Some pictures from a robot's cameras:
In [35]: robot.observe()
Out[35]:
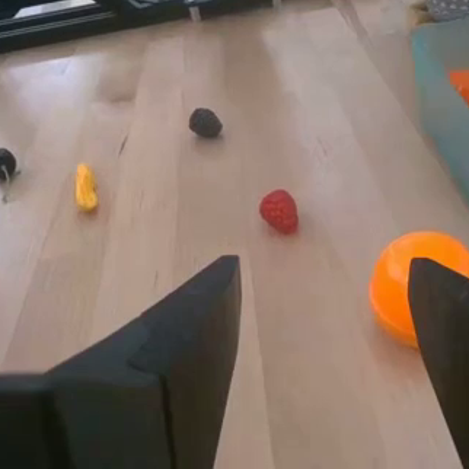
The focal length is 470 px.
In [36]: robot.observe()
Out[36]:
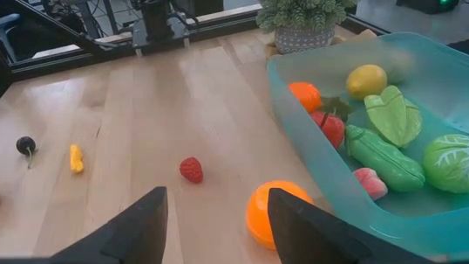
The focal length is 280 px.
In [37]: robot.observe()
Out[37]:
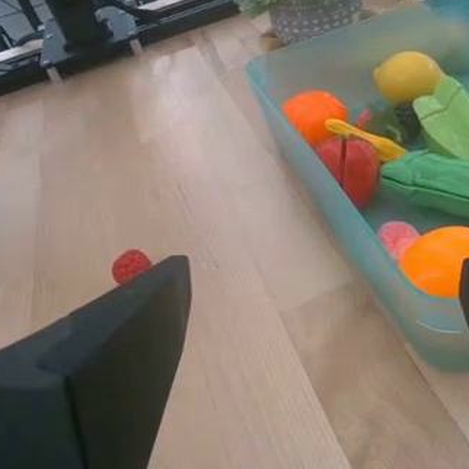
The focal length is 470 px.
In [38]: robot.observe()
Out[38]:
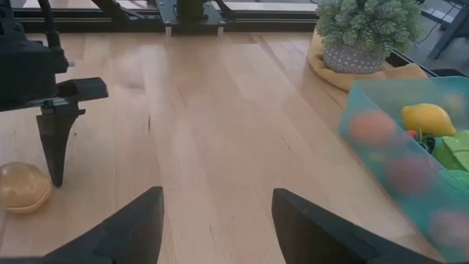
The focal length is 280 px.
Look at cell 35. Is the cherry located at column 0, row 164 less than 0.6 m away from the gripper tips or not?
Yep

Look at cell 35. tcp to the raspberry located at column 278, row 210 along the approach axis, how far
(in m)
0.184 m

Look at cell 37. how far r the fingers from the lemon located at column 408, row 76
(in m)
0.285 m

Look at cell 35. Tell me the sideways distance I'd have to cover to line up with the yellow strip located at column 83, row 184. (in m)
Left 0.166 m

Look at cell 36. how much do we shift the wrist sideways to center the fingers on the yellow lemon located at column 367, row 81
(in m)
Right 0.199 m

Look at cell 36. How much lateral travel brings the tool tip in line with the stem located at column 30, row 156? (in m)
Left 0.244 m

